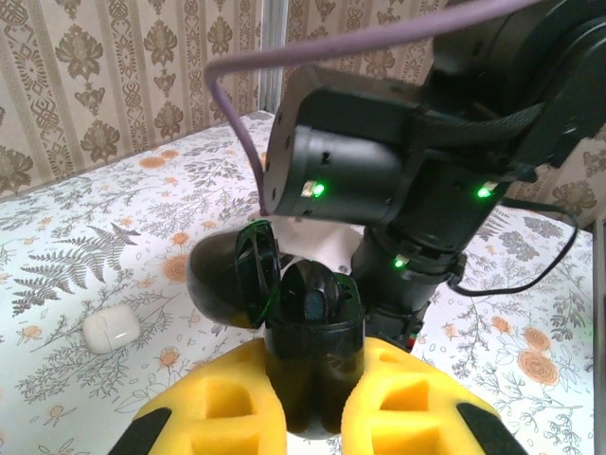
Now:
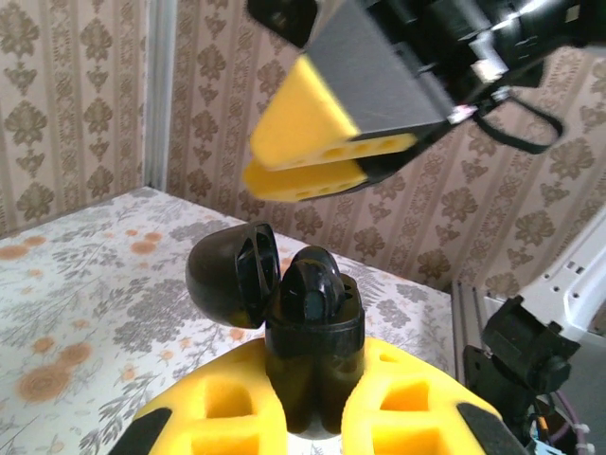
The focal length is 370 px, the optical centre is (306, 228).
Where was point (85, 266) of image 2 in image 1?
[211, 177]
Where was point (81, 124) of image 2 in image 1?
[206, 44]
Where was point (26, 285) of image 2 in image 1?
[165, 190]
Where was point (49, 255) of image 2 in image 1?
[181, 166]
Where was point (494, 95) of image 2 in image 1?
moved
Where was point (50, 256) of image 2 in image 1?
[182, 167]
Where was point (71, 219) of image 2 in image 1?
[197, 137]
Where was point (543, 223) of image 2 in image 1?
out of view
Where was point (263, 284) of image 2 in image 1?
on the gripper
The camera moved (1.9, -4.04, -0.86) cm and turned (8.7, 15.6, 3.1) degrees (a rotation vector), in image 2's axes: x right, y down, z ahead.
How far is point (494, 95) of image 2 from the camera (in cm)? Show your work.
Same point in image 1: it moved, so can't triangulate
Depth ≈ 18.9 cm
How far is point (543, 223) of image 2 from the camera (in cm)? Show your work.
Same point in image 1: out of view, so can't triangulate
Depth ≈ 67.1 cm
